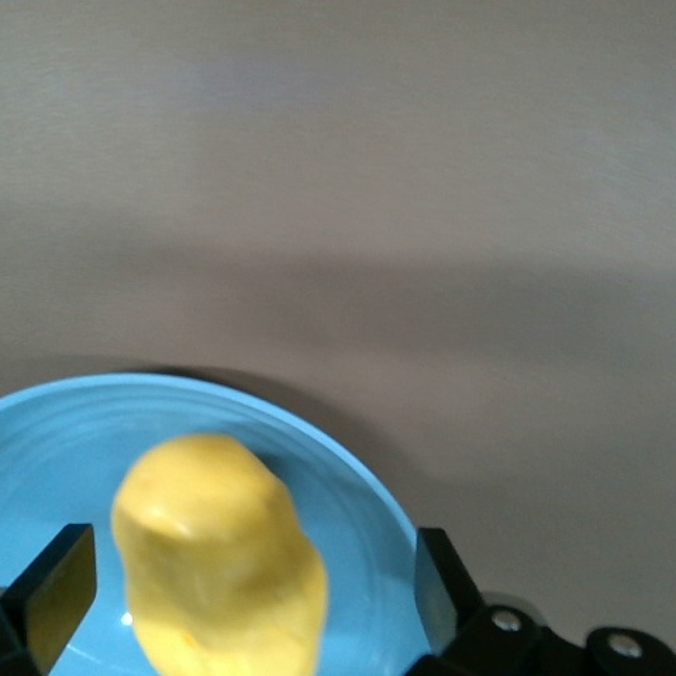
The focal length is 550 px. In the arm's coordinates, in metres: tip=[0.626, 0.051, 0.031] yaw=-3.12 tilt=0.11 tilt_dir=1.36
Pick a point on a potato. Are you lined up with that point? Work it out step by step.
Potato: pixel (217, 551)
Spot straight below the gripper: (260, 538)
Gap right in the picture: about -0.010 m
Gap up in the picture: about 0.006 m, after correcting for the viewing angle (in raw pixels, the point is below the landing spot)
Picture right, in the arm's axes = (cos(yaw), sin(yaw)) = (cos(-3.12), sin(-3.12)) = (-1.000, -0.022)
Picture up, in the arm's axes = (-sin(yaw), cos(yaw)) = (0.022, -1.000)
Move = gap right * picture right + gap up * picture up = -0.010 * (-1.000, -0.022) + 0.006 * (0.022, -1.000) = (0.010, -0.006) m
New position = tip + move = (0.626, 0.051) + (0.010, -0.006) = (0.636, 0.045) m
Length of the move = sqrt(0.010^2 + (-0.006)^2) = 0.012 m
Lined up (within 0.02 m)? 0.012 < 0.02, so yes
